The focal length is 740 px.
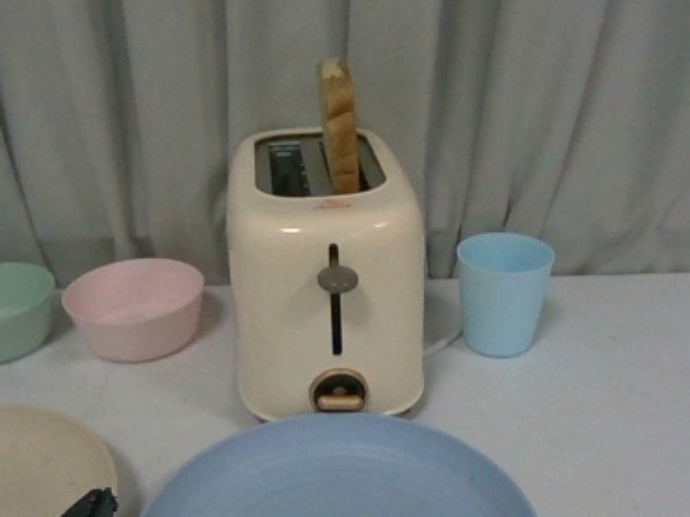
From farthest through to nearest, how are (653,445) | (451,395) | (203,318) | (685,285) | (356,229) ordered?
(685,285) → (203,318) → (451,395) → (653,445) → (356,229)

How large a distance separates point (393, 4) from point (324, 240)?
226 mm

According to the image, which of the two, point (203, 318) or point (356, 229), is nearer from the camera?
point (356, 229)

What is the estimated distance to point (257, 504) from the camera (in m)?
0.443

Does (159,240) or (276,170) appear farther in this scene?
(159,240)

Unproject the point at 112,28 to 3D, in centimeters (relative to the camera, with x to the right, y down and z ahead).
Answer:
(-18.8, -18.5, 61.2)

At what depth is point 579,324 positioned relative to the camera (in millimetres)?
651

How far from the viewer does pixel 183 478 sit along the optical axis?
43.7 centimetres

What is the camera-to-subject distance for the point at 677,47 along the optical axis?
632mm

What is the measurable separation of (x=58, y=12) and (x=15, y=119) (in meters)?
0.105

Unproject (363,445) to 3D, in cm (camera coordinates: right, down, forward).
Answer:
(1.2, 12.3, 48.0)

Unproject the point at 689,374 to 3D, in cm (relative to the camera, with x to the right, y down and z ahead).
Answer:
(27.1, 9.2, 58.1)

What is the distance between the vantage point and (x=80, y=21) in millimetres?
587

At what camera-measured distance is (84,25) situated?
58.9cm

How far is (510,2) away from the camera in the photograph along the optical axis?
0.595 metres

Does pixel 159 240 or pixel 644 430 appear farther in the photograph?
pixel 159 240

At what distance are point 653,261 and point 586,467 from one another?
0.313m

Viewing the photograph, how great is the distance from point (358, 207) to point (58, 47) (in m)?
0.305

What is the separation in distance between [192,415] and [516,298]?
0.262 metres

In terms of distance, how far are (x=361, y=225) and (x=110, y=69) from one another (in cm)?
29.2

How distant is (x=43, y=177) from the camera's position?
65.8cm

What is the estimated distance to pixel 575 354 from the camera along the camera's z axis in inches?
23.95

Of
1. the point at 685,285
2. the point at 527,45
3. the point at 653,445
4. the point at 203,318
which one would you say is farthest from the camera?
the point at 685,285
